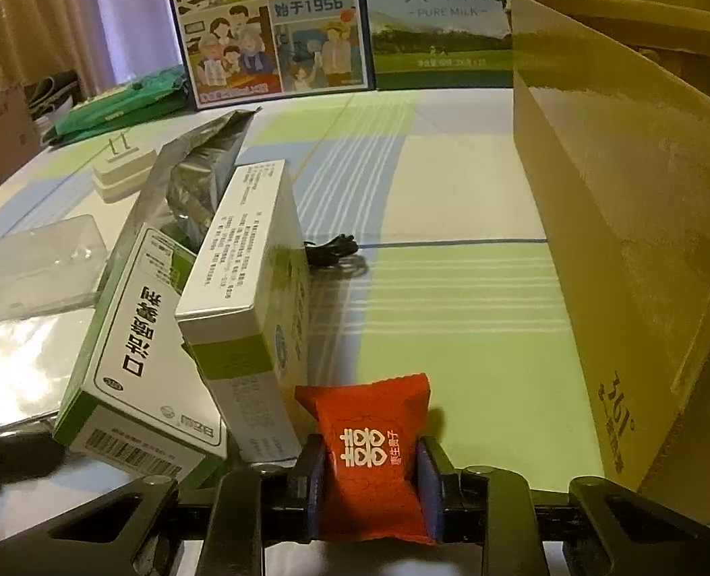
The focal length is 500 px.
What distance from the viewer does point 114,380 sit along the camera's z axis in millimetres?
147

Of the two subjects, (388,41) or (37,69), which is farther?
(37,69)

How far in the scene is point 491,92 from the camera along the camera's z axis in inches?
19.94

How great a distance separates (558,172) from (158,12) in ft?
5.079

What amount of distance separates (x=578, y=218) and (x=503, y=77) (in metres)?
0.382

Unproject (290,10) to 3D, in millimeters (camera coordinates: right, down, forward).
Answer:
(-73, -310, 498)

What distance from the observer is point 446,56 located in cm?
50.7

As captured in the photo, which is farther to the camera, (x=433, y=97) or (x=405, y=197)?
(x=433, y=97)

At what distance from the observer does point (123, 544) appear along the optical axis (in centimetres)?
6.1

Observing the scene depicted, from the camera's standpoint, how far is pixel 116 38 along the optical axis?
1.376 meters

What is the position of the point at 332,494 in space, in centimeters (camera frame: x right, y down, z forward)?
(-0.6, 5.3, 12.3)

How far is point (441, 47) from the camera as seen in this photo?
19.74 inches

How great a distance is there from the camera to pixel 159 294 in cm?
19.5

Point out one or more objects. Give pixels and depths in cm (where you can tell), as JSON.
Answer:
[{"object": "cardboard box", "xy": [628, 239], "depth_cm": 13.2}, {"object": "bench", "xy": [439, 293], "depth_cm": 25.0}, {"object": "clear plastic tray", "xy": [34, 266]}]

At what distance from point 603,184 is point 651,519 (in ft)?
0.389

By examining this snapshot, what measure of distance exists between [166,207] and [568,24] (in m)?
0.212

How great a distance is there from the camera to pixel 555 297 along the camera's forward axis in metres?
0.237

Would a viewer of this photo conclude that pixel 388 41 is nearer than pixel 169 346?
No
